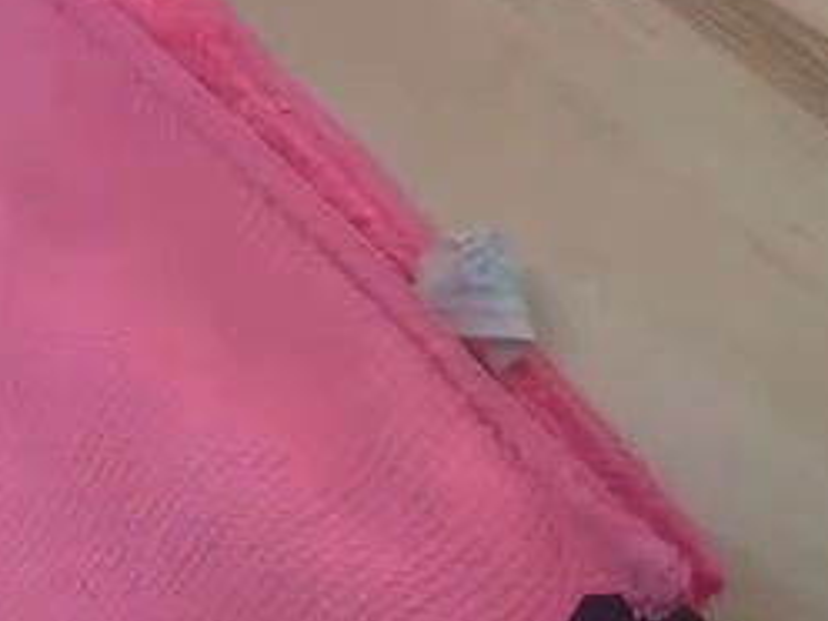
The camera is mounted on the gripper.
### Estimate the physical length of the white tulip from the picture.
I can't tell, because I don't see any white tulip.

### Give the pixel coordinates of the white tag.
<479, 282>

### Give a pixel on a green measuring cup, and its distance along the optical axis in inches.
I don't see a green measuring cup.

